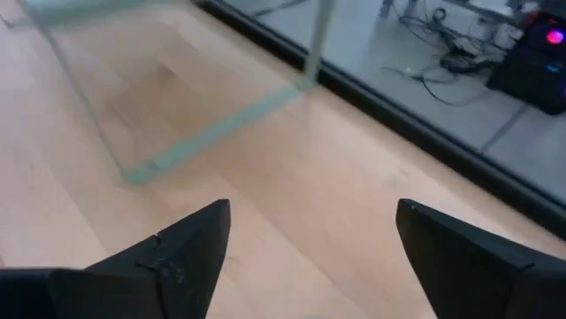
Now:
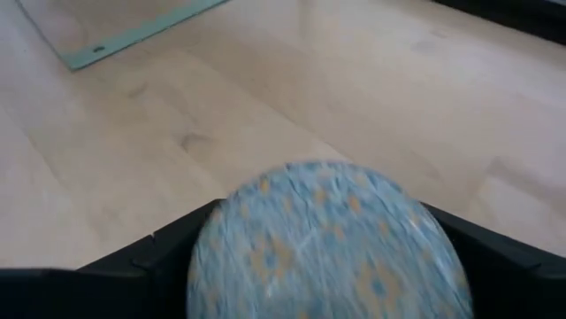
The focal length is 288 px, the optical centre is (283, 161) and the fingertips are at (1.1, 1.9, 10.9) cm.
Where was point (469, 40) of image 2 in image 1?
[425, 180]
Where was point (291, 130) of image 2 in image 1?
[296, 257]
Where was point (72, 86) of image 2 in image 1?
[133, 200]
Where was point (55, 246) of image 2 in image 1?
out of view
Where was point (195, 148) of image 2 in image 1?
[230, 269]
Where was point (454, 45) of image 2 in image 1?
[413, 184]
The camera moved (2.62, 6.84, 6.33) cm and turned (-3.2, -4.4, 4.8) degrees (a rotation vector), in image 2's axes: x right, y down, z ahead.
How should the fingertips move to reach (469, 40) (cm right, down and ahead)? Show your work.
Same point in image 1: (425, 180)
Lens distortion: small
With the camera's turn undone = (425, 180) rotated by (3.2, 4.4, -4.8) degrees = (454, 151)
Shift in y = 151 - 40 = 111 px
Pixels from centre = 151 - 161 = -10 px
Depth = (focal length · move down - pixels from centre · move ahead) / shift = (288 · 6.84 - (-10) · 6.33) / 111 = (1969.92 - (-63.3)) / 111 = 2033.22 / 111 = 18.3 cm
Right of the camera ≈ 12.0 cm
Down from the camera ≈ -7.8 cm
Offset = (right, down, depth) - fingertips = (12.0, -7.8, 18.3) - (1.1, 1.9, 10.9) = (10.9, -9.7, 7.4) cm
Between the fingers? no
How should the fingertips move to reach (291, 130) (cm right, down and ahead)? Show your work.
Same point in image 1: (296, 257)
Lens distortion: small
With the camera's turn undone = (296, 257) rotated by (3.2, 4.4, -4.8) degrees = (325, 238)
Shift in y = 238 - 130 = 108 px
Pixels from centre = 238 - 161 = 77 px
Depth = (focal length · move down - pixels from centre · move ahead) / shift = (288 · 6.84 - 77 · 6.33) / 108 = (1969.92 - 487.41) / 108 = 1482.51 / 108 = 13.7 cm
Right of the camera = (x - centre x) · depth / focal length = (291 - 283) · 13.7 / 288 = 0.4 cm
Down from the camera = (y - centre y) · depth / focal length = (130 - 161) · 13.7 / 288 = -1.5 cm
Offset = (right, down, depth) - fingertips = (0.4, -1.5, 13.7) - (1.1, 1.9, 10.9) = (-0.7, -3.4, 2.8) cm
Between the fingers? no
